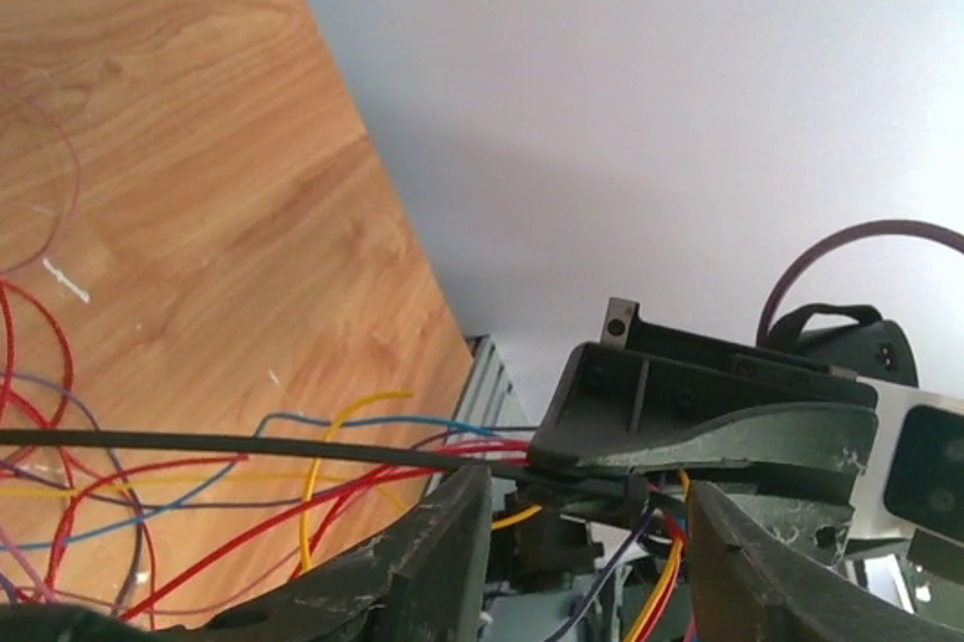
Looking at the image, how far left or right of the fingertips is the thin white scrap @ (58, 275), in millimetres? left: 251 millimeters
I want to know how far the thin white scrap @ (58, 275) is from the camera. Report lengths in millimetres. 326 millimeters
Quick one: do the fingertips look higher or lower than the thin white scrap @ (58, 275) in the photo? lower
